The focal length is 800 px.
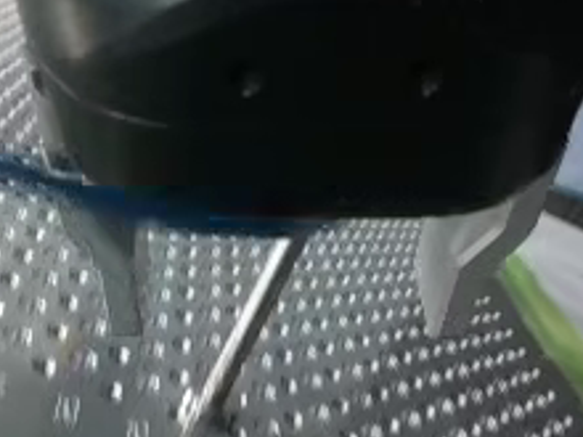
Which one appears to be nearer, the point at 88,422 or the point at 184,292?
the point at 88,422

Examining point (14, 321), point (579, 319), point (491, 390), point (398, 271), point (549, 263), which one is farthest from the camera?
point (549, 263)

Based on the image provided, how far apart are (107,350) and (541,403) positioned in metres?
0.214

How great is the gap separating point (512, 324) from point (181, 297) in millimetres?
229

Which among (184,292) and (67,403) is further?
(184,292)

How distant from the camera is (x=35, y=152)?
0.357 m

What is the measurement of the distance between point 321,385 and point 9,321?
11.4 cm

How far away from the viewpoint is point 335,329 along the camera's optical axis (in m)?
0.335

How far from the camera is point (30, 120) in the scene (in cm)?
39.9

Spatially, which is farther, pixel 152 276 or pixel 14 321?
pixel 152 276

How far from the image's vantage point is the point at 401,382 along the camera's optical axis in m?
0.318

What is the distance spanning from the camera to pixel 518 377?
383mm

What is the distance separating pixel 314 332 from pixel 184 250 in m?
0.066

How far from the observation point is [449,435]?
0.970 ft

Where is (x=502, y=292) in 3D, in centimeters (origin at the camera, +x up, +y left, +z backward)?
(-4.6, -12.8, -50.2)

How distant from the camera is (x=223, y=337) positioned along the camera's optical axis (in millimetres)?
283

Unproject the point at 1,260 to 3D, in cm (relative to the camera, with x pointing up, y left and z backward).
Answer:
(-1.4, 9.6, -26.1)

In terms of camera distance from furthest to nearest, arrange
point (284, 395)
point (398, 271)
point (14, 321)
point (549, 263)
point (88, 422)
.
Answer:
point (549, 263)
point (398, 271)
point (284, 395)
point (14, 321)
point (88, 422)

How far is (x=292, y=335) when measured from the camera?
0.311m

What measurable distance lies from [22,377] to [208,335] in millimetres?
81

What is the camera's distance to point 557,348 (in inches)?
17.77

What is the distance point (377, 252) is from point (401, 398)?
0.541 feet

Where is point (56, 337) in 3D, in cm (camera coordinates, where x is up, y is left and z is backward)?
(-3.6, 7.0, -23.5)
